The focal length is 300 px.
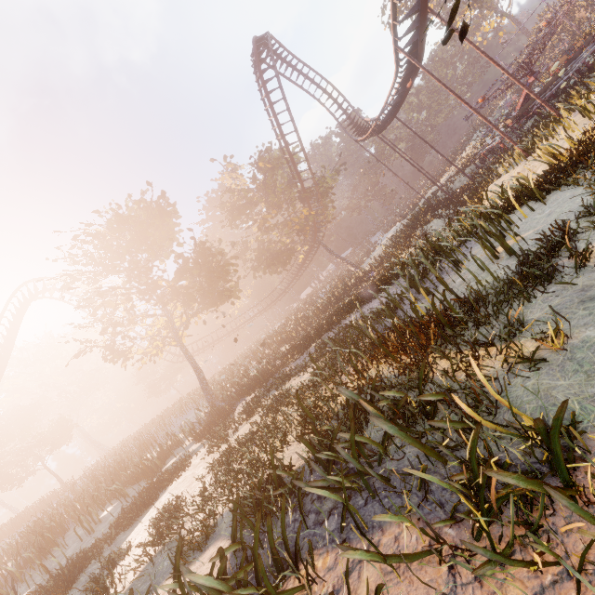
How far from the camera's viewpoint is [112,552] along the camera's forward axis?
9.04 m

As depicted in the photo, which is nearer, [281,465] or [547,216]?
[281,465]

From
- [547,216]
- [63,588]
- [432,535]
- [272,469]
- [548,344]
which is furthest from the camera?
[63,588]

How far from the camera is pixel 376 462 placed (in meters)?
3.94

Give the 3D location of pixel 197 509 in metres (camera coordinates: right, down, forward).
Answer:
(-2.34, 4.98, 6.97)

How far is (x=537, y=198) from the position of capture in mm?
7723

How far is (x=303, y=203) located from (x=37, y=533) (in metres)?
31.1

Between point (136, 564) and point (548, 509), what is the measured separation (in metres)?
9.00

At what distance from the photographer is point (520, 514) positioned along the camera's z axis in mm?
2205

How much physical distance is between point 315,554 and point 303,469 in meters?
1.10

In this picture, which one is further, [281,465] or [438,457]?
[281,465]

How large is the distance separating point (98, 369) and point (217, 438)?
48.5 metres

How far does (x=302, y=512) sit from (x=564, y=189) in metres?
9.15

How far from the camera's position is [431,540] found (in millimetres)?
2502

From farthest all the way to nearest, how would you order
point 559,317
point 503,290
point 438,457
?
point 503,290
point 559,317
point 438,457

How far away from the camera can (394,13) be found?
14297 mm

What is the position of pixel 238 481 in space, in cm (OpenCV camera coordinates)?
(-136, 422, 683)

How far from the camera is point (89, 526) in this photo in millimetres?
12266

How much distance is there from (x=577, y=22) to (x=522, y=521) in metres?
60.3

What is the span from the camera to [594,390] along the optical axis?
2.66 m

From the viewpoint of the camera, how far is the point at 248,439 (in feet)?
30.3

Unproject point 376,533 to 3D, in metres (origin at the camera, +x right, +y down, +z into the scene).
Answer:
(0.77, 2.27, 2.86)
